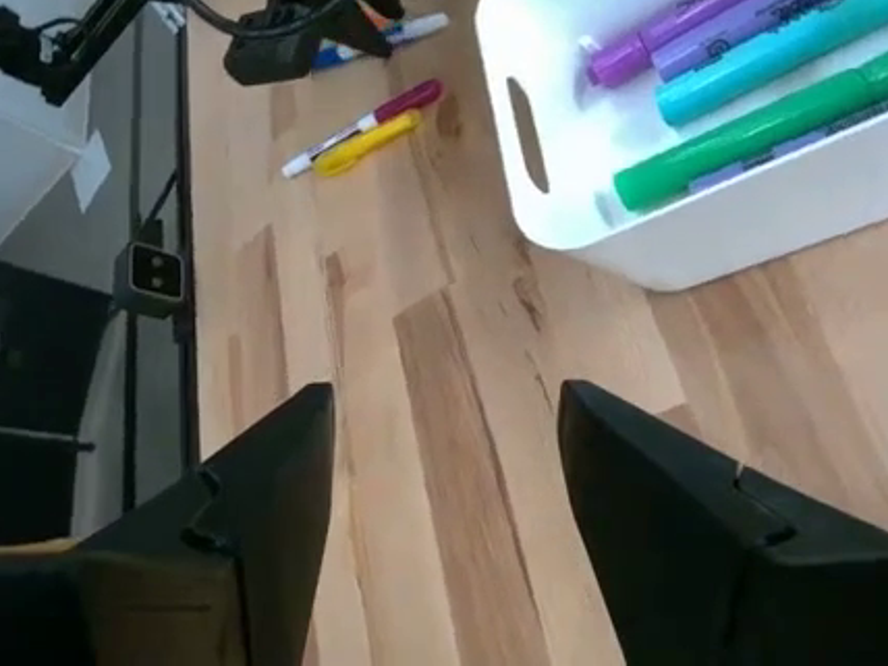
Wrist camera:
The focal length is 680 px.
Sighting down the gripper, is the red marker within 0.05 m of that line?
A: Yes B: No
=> A: Yes
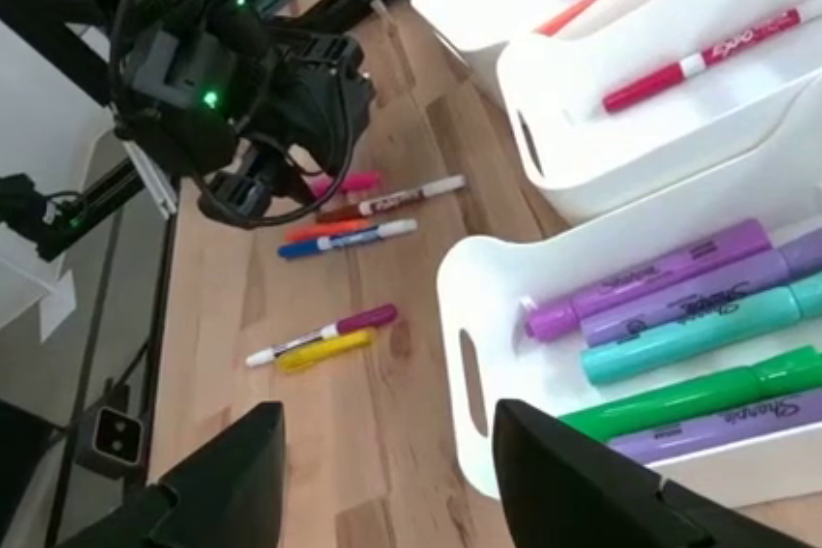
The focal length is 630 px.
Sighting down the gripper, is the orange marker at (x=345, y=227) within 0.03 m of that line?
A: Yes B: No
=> B: No
